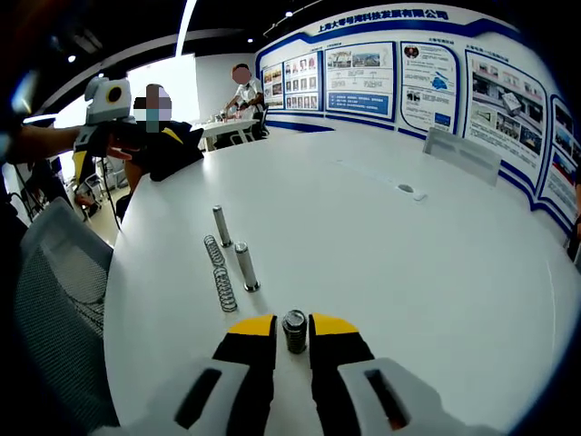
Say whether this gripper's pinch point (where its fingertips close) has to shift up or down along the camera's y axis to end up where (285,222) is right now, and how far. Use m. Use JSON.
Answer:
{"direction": "up", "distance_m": 0.064}

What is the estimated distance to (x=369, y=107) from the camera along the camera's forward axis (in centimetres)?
194.3

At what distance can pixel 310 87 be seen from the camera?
8.432ft

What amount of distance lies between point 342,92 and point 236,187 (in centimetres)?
259.8

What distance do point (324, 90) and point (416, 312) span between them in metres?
3.09

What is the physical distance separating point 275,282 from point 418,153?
873mm

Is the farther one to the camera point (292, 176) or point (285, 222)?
point (292, 176)

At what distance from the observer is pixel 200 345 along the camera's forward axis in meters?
0.13

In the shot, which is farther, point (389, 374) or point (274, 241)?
point (274, 241)

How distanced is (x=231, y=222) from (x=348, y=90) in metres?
2.66

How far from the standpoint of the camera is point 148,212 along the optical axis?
0.33 meters

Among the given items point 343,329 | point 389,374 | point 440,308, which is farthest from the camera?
point 440,308

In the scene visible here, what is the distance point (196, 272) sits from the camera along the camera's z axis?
20.6cm

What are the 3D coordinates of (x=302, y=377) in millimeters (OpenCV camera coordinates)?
(7, 119, 115)

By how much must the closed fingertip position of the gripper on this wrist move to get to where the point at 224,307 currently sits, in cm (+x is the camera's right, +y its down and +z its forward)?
(-7.3, 2.0, 4.3)

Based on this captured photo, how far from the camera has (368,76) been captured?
1706 mm

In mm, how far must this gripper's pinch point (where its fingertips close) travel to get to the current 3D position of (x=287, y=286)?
67

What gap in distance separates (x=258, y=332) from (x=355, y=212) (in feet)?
0.87

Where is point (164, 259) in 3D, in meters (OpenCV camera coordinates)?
(-0.180, 0.048, 0.221)

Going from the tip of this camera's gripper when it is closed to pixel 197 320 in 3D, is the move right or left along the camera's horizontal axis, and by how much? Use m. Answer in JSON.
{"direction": "left", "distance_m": 0.099}

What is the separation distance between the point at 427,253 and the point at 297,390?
0.23 metres

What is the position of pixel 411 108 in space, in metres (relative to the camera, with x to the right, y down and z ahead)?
(1.269, -1.254, 1.496)

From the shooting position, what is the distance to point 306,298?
0.18m

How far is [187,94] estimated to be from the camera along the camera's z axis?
304.7 centimetres

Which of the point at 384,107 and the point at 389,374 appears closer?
the point at 389,374

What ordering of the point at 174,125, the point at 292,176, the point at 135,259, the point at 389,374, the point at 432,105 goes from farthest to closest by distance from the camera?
the point at 432,105, the point at 174,125, the point at 292,176, the point at 135,259, the point at 389,374

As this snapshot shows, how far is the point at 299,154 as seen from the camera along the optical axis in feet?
1.92
